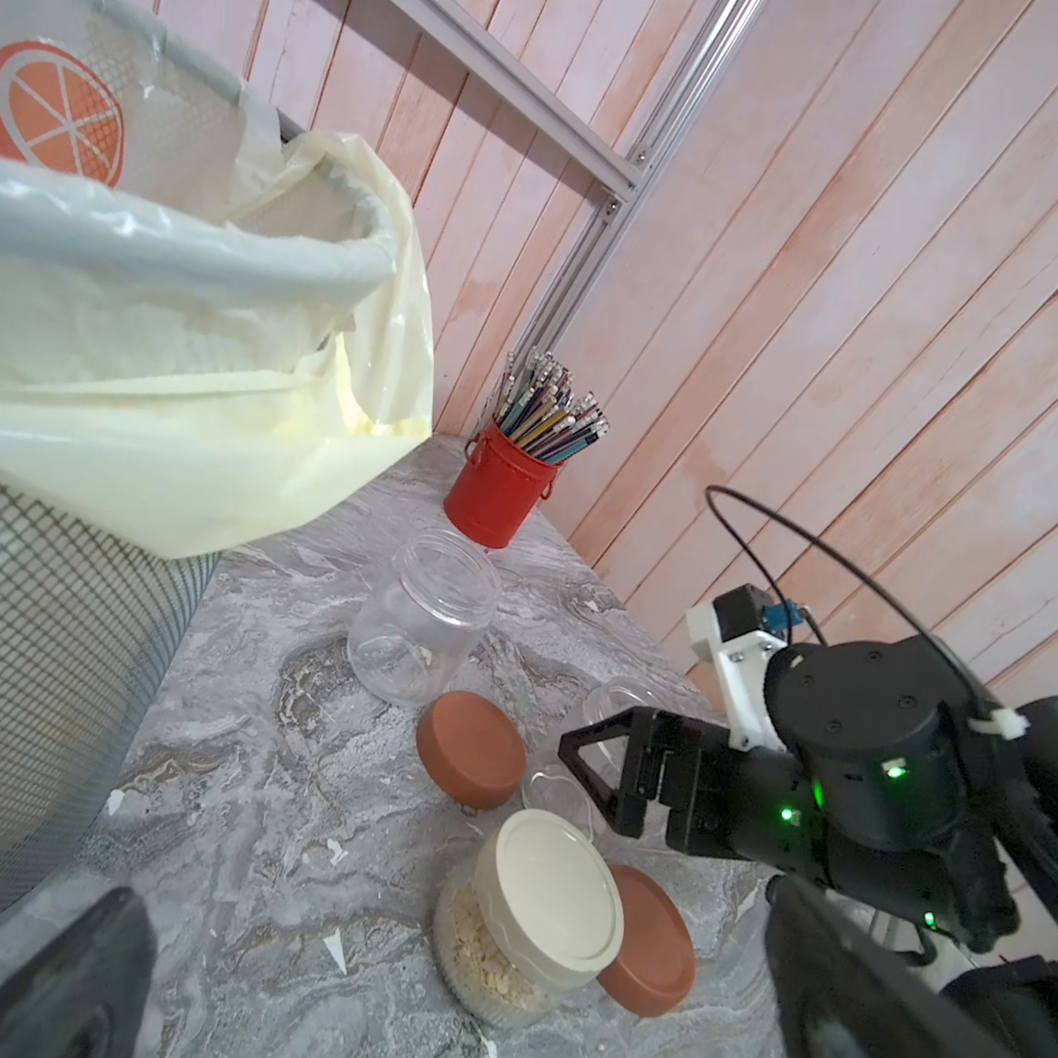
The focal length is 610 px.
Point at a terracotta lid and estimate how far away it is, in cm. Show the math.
Pixel: (469, 740)
Opposite edges: (429, 707), (514, 792)
Span in pixels = sqrt((514 - 429)^2 + (792 - 707)^2) = 120 px
Physical span: about 8.0 cm
Distance from the camera = focal length * physical span / span in pixels = 610 * 8.0 / 120 = 40.7 cm
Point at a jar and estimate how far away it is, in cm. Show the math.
Pixel: (426, 614)
Opposite edges: (376, 588), (471, 650)
Span in pixels = sqrt((471 - 376)^2 + (650 - 588)^2) = 113 px
Physical span: about 7.5 cm
Distance from the camera = focal length * physical span / span in pixels = 610 * 7.5 / 113 = 40.5 cm
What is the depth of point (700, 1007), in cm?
39.7
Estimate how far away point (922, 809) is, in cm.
22.3
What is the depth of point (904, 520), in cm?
64.4
